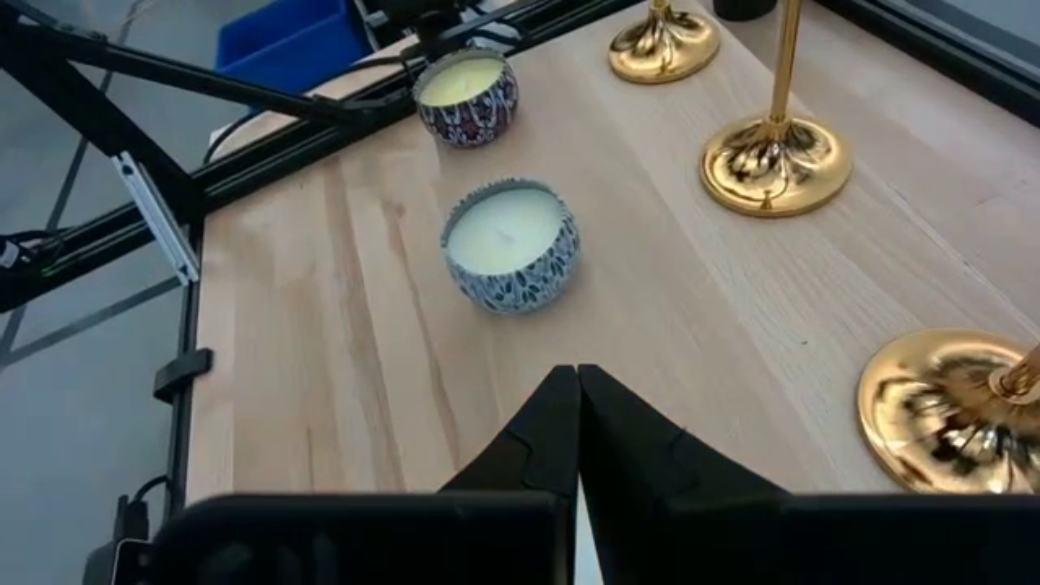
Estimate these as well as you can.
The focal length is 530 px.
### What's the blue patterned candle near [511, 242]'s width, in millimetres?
Approximately 58 millimetres.

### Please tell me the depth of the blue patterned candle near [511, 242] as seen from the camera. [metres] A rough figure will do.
I'd say 0.23 metres.

